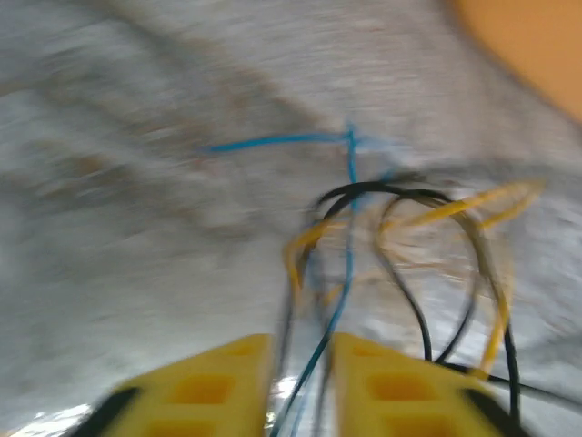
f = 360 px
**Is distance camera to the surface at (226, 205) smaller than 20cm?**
Yes

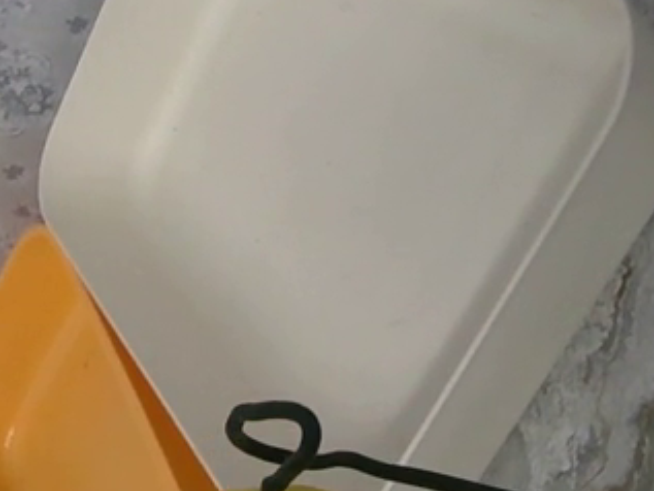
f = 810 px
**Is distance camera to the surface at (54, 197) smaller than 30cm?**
No

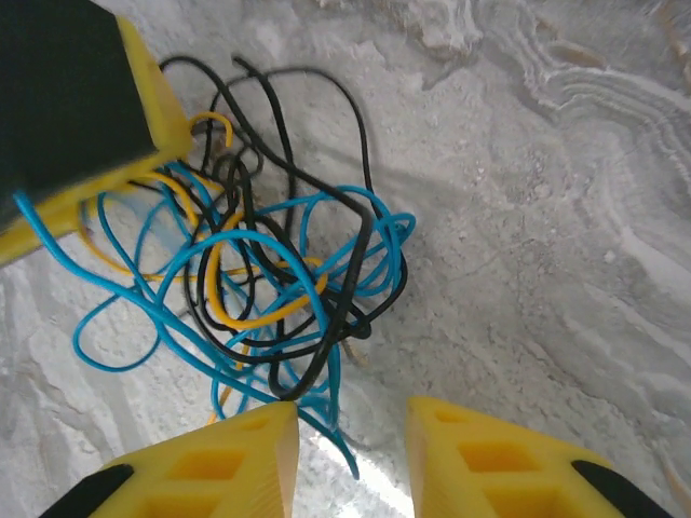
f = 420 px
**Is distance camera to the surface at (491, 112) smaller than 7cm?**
No

